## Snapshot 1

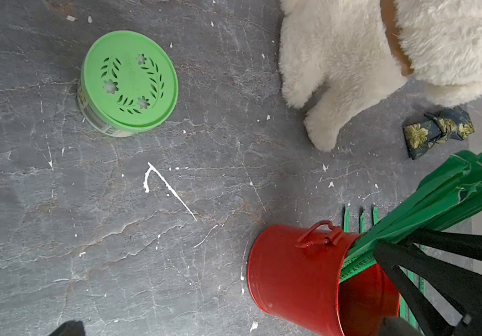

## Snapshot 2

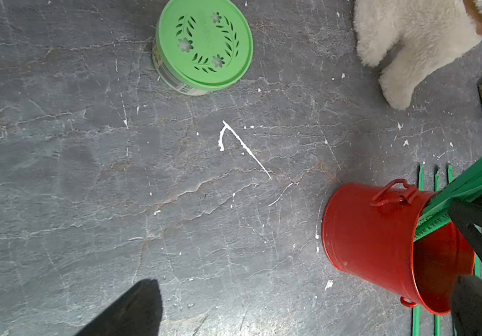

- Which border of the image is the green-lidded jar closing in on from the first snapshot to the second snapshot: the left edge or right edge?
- Right edge
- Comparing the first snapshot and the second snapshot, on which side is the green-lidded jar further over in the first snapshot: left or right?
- Left
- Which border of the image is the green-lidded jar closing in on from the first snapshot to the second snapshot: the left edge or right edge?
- Right edge
